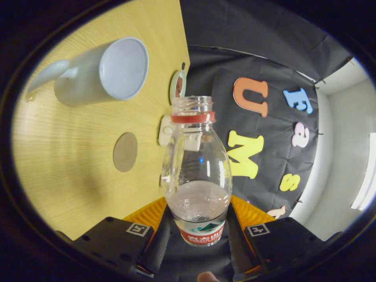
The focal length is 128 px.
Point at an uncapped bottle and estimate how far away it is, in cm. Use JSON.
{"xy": [197, 172], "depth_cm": 8.8}
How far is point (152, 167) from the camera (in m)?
0.472
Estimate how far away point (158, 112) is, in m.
0.469
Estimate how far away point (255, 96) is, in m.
0.851
